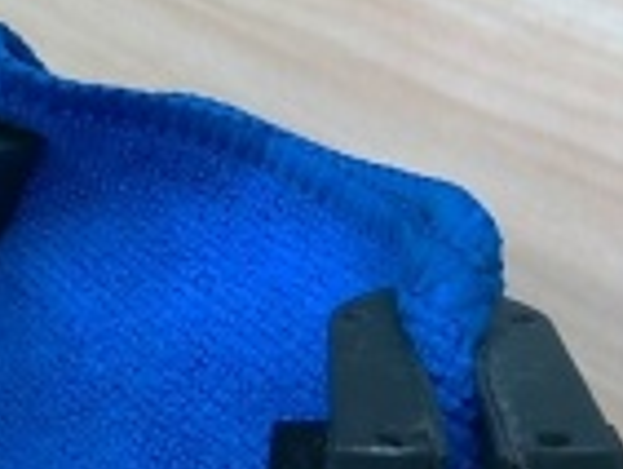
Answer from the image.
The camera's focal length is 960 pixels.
quick check: pixel (563, 24) or pixel (103, 112) closer to cam?
Answer:
Should be pixel (103, 112).
Is pixel (302, 2) farther from the camera than pixel (457, 466)? True or false?
Answer:
true
is the camera less than 0.2 m away from pixel (86, 444)
True or false?
Answer:
true
Which has the larger depth value, pixel (245, 272) or pixel (373, 11)?
Answer:
Looks like pixel (373, 11).
Distance, pixel (245, 272) to pixel (103, 112) (m)?
Answer:
My estimate is 0.029 m.
What is the direct line distance between pixel (457, 466) and pixel (563, 24) (m)?
Answer:
Best guess: 0.214 m.
What is the distance between pixel (302, 2) and pixel (86, 444), measured point to point (m)?
Answer:
Just about 0.206 m.
